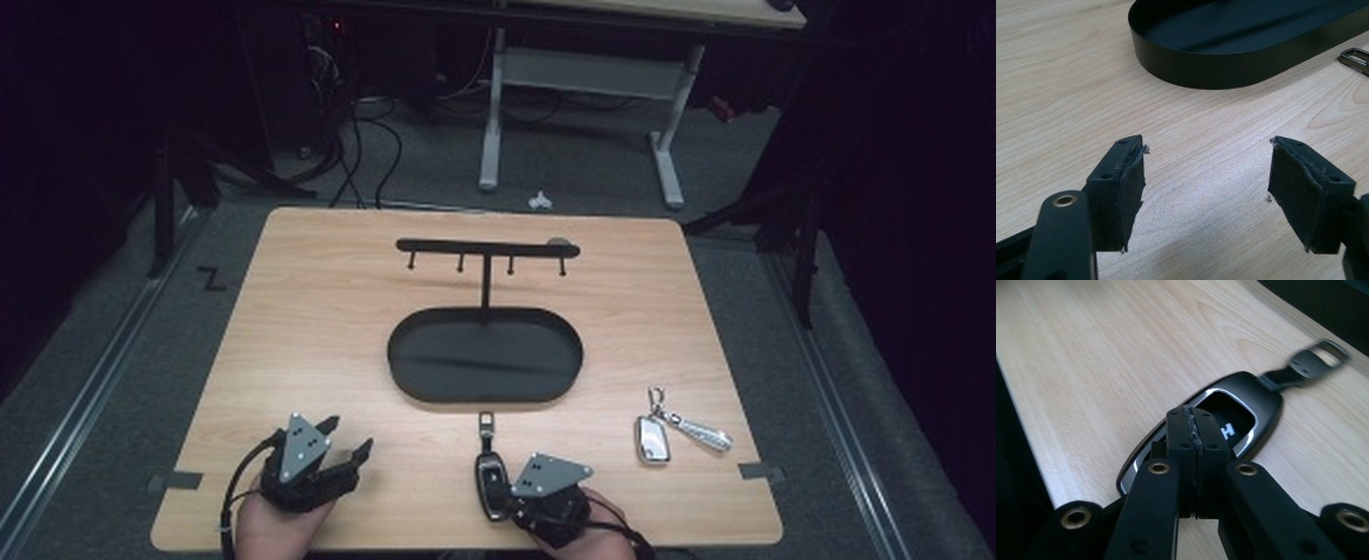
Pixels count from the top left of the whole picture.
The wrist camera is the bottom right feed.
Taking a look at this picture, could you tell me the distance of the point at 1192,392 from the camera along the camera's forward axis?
0.14 m

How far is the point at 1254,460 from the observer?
4.91 inches

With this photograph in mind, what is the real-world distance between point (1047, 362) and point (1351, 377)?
0.602 feet

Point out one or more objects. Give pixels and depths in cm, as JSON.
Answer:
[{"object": "fob", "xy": [1249, 405], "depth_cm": 12.2}]

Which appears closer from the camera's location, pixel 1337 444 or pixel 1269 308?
pixel 1337 444

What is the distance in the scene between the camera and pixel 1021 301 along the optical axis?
0.18 meters

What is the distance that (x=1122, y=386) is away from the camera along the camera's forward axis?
0.14 meters

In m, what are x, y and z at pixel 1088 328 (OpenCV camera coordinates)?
(-0.064, -0.063, 0.170)

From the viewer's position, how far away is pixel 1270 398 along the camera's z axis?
5.15 inches

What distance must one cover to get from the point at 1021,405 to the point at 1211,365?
11.3 centimetres

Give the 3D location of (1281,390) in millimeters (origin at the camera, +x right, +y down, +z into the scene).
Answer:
(53, -16, 141)

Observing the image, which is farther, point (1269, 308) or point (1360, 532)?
point (1269, 308)

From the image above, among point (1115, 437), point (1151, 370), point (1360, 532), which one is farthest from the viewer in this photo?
point (1151, 370)

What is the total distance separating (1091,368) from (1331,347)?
0.496 feet

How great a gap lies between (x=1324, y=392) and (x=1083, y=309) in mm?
168

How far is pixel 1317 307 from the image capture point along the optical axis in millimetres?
173

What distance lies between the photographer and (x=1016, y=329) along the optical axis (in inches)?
6.58

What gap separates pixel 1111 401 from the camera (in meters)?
0.14
